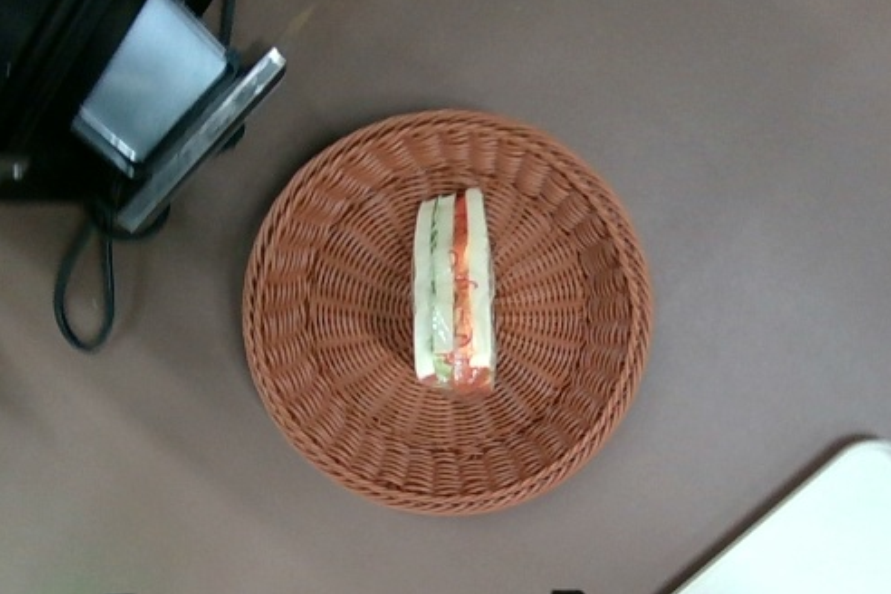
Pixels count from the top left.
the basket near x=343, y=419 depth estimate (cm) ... 56.1
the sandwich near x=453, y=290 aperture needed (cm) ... 5.3
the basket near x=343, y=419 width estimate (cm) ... 29.2
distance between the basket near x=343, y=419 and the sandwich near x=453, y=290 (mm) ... 162
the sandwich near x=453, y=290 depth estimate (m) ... 0.458
